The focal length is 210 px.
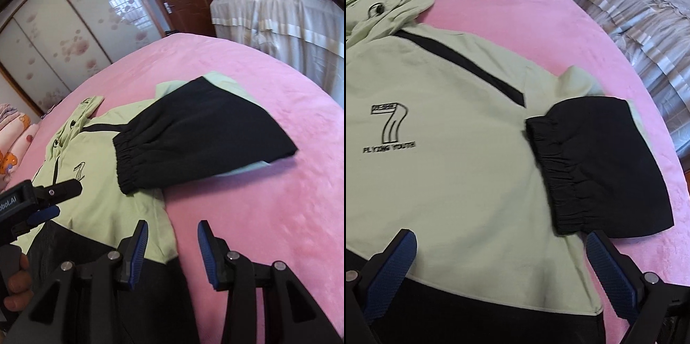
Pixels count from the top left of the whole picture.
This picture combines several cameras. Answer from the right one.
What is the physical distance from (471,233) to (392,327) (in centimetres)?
9.5

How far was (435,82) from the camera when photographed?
0.632 ft

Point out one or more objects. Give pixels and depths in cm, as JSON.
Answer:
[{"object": "gathered black cuff", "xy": [556, 174], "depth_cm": 18.1}, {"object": "jacket", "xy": [438, 160], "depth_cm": 16.3}]

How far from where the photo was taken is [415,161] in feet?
0.509

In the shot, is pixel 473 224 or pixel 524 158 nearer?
pixel 473 224

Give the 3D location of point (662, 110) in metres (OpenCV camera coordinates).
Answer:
(0.666, -0.279, 0.778)

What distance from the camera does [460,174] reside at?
0.164 m

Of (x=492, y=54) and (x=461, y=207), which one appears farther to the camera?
(x=492, y=54)

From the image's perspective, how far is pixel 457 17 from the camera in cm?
27.4

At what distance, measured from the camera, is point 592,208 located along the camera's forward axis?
180 mm

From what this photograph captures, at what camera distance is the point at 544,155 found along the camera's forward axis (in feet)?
0.605

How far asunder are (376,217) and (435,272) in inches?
2.31

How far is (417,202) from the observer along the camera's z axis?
0.470ft

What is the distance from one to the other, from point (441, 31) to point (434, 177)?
8.53 inches

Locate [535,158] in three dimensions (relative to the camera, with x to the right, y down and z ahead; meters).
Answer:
(0.015, -0.012, 0.190)

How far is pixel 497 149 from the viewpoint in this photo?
7.25 inches

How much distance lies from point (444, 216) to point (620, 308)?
12.7cm

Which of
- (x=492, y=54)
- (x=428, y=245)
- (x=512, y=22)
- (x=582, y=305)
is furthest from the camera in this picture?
(x=512, y=22)
